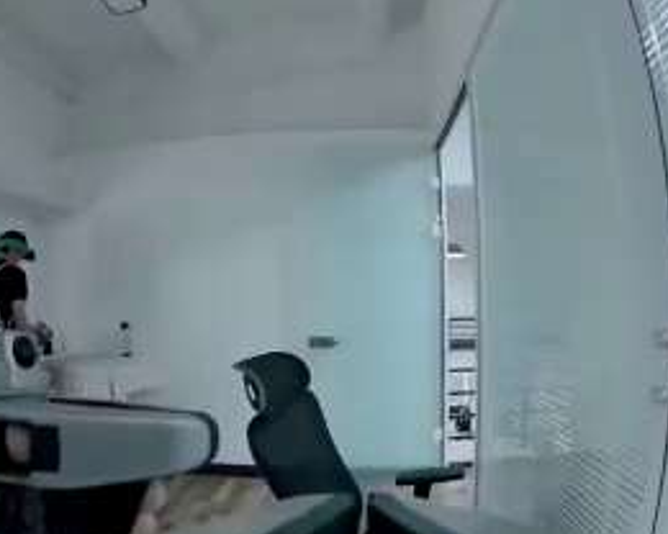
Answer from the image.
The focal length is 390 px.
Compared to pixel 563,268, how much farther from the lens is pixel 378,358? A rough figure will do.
I'd say 1.7 m.
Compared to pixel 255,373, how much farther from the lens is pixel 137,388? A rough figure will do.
I'd say 1.4 m.
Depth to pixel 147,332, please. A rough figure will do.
2.8 m or so.
